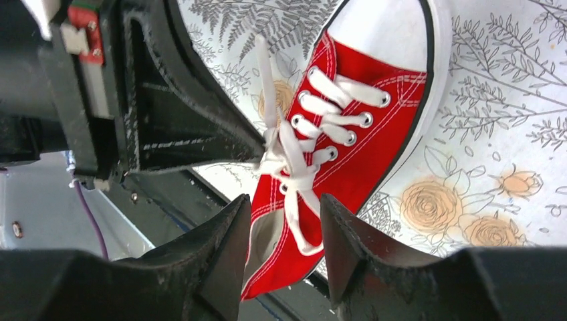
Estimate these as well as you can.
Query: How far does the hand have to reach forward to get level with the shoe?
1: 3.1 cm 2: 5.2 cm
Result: 2
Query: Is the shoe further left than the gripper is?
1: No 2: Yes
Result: 1
